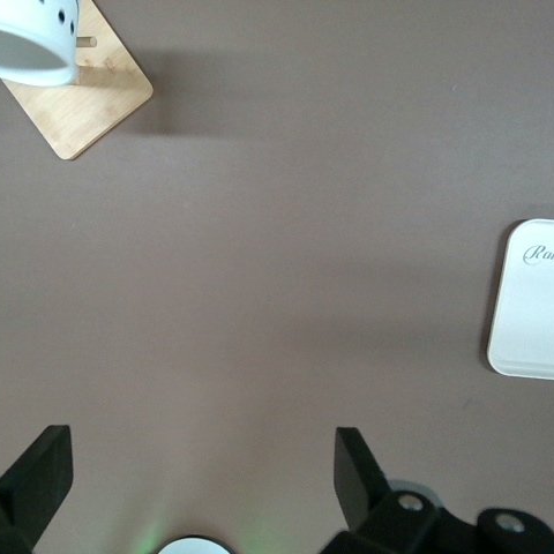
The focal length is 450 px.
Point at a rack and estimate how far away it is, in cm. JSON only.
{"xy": [87, 99], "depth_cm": 59.5}
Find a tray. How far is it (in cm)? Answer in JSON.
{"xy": [549, 302], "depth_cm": 61.4}
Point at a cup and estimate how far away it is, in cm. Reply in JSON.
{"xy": [13, 42], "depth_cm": 32.3}
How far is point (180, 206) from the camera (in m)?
0.623
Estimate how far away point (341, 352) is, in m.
0.647
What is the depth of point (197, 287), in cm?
64.2
